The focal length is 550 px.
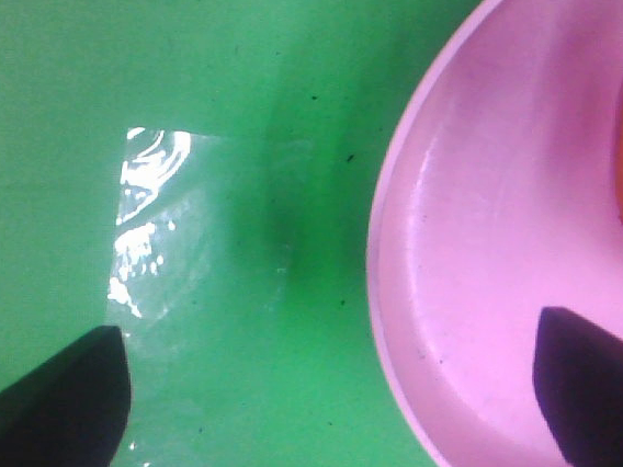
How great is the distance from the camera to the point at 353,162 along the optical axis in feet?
0.59

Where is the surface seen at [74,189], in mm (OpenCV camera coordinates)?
(-75, -14, 175)

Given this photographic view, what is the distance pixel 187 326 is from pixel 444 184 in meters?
0.10

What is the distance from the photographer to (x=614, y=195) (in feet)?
0.60

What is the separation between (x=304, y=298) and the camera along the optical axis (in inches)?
7.58

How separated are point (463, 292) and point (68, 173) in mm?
135

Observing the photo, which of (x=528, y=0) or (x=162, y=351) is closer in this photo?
(x=528, y=0)

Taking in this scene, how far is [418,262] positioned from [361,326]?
32mm

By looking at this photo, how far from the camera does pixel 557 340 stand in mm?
113

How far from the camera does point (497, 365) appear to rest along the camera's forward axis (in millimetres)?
197

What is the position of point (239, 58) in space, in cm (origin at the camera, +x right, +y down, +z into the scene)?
(-2.2, -5.4, 16.7)

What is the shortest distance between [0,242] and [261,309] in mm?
87

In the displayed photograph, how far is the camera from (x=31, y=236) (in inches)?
7.04

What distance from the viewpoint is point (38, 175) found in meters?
0.17

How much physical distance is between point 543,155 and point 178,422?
0.514 feet

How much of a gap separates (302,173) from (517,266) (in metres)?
0.08

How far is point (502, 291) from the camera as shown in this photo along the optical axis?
0.19 metres

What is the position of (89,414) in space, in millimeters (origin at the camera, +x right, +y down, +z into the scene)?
(-41, 33, 104)

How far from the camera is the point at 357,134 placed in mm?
177

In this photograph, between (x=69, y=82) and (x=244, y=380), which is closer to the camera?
(x=69, y=82)
